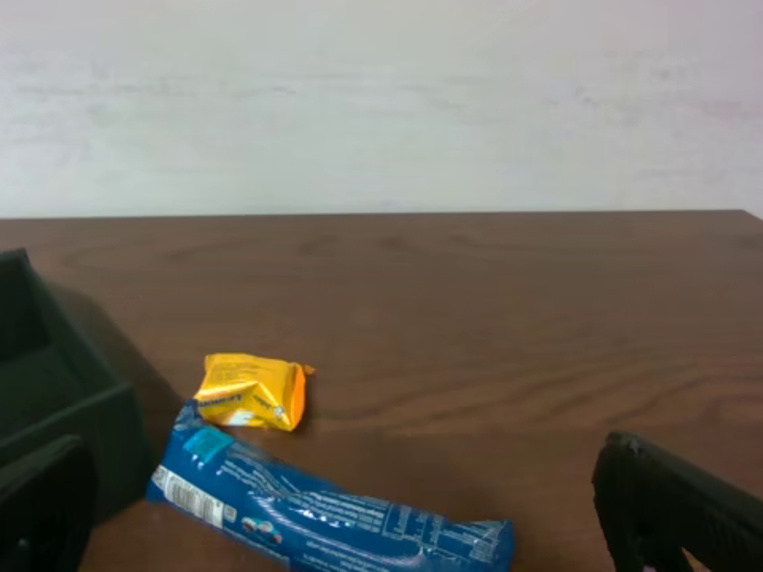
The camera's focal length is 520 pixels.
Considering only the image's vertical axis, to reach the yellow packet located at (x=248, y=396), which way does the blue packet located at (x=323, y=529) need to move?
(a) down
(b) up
b
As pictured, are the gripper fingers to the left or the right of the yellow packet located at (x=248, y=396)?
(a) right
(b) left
a
